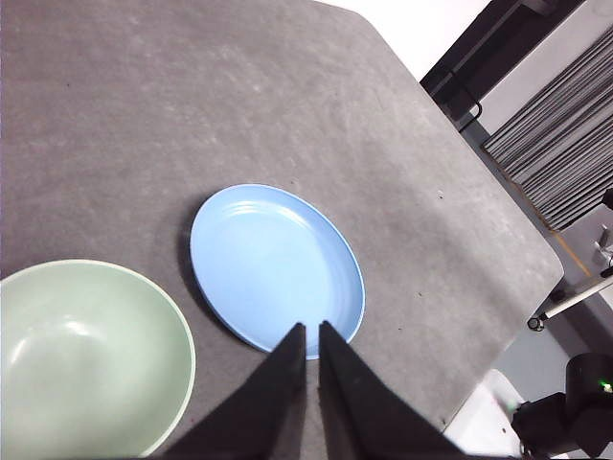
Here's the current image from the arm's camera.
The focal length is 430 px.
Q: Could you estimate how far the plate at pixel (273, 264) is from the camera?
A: The plate at pixel (273, 264) sits about 457 mm away.
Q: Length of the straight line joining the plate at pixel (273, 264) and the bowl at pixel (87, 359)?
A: It's about 197 mm.
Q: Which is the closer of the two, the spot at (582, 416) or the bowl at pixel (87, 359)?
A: The bowl at pixel (87, 359) is nearer the lens.
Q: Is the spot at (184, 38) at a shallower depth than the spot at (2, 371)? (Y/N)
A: N
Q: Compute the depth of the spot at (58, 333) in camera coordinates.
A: 306 mm or so.
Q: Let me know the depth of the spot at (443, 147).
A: Estimated at 924 mm.
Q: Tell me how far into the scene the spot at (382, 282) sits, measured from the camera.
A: Approximately 551 mm.
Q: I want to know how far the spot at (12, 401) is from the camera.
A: The spot at (12, 401) sits about 272 mm away.
